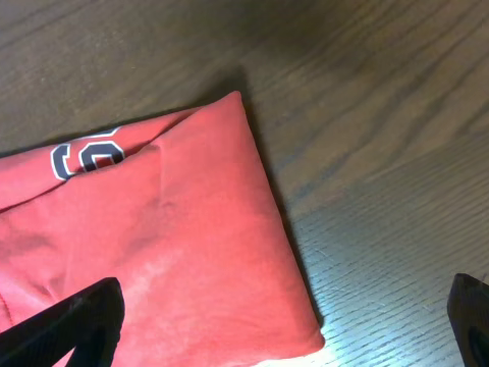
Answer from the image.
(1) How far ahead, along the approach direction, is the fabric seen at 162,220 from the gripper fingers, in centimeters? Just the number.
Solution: 9.8
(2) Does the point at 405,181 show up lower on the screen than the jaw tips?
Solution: no
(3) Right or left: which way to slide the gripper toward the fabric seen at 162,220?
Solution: left
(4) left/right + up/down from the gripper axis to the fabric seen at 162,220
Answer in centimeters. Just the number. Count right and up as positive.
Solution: (-7.3, -3.2)
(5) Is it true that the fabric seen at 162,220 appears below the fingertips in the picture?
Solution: no
